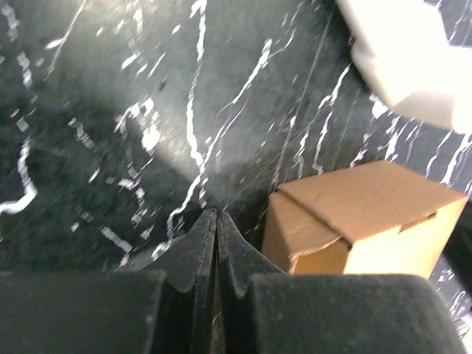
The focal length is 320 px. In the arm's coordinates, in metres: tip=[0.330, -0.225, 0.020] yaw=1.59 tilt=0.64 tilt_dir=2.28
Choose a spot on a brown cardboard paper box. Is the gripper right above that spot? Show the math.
Brown cardboard paper box: at (362, 219)
Going straight down, the gripper lands at: (212, 215)
Gap right in the picture ≈ 0.052 m
Gap up in the picture ≈ 0.004 m
Picture right, in the arm's axes = (cos(yaw), sin(yaw)) = (cos(1.59), sin(1.59)) = (-0.019, 1.000)
Picture up, in the arm's axes = (-sin(yaw), cos(yaw)) = (-1.000, -0.019)
Move = gap right * picture right + gap up * picture up = 0.052 * (-0.019, 1.000) + 0.004 * (-1.000, -0.019) = (-0.005, 0.052) m
Target = tip + move = (0.330, -0.225) + (-0.005, 0.052) = (0.325, -0.173) m
Distance to move = sqrt((-0.005)^2 + 0.052^2) = 0.052 m
Lined up (within 0.02 m)? 0.052 >= 0.02, so no
